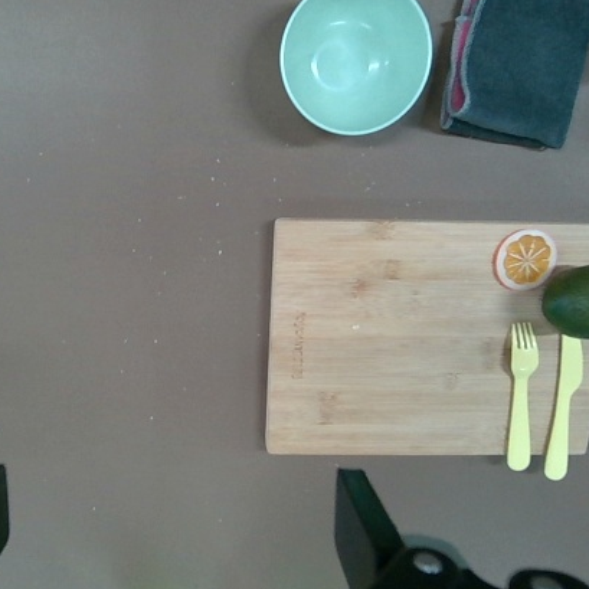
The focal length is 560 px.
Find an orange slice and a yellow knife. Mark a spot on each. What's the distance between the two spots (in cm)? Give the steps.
Orange slice: at (524, 255), depth ≈ 50.8 cm
Yellow knife: at (570, 359), depth ≈ 53.4 cm
Gap across the image ≈ 11.6 cm
Depth gap = 53.4 - 50.8 = 2.6 cm
Straight-line distance = sqrt(gap across the image^2 + depth gap^2) = sqrt(11.6^2 + 2.6^2) = 11.9 cm
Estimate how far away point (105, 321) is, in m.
0.54
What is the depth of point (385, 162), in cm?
50.7
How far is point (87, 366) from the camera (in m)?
0.56
